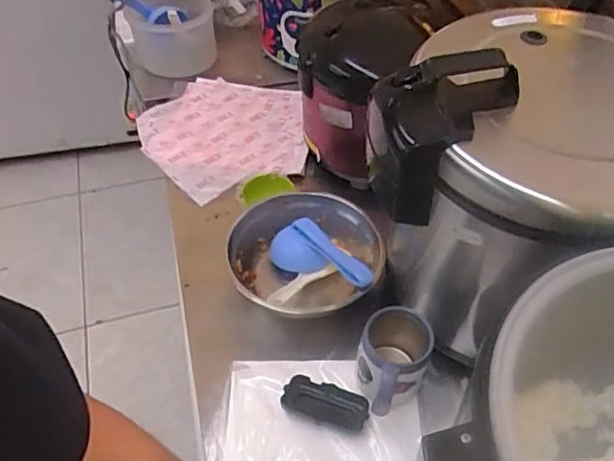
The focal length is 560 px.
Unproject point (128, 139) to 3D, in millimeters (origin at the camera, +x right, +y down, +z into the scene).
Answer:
(-734, -377, 2453)

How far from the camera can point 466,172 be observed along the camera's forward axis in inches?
21.70

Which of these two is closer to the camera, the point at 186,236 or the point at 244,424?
the point at 244,424

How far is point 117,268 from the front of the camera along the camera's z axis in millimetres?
2071

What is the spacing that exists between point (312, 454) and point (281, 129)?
672 millimetres

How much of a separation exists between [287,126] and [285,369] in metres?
0.55

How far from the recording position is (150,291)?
199.7 centimetres

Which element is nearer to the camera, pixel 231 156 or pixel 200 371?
pixel 200 371

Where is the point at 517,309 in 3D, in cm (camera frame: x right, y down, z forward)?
(17.6, 6.6, 45.5)

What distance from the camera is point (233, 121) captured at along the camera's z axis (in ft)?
3.87

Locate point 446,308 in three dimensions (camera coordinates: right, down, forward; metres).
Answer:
(0.193, 0.108, 0.761)

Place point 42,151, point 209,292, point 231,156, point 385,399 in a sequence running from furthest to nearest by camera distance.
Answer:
point 42,151
point 231,156
point 209,292
point 385,399

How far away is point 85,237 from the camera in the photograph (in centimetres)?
217.1

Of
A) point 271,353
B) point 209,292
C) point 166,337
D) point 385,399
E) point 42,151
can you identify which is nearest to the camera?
point 385,399

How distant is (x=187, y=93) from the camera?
124.5 cm

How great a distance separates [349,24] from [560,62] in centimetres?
34.7

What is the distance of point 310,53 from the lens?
0.95m

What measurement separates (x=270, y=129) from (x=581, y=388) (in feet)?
2.52

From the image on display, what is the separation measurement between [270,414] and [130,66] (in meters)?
1.05

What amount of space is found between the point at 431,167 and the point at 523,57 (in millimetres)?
265

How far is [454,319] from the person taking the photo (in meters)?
0.76

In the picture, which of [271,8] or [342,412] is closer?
[342,412]

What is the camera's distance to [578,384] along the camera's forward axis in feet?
2.08
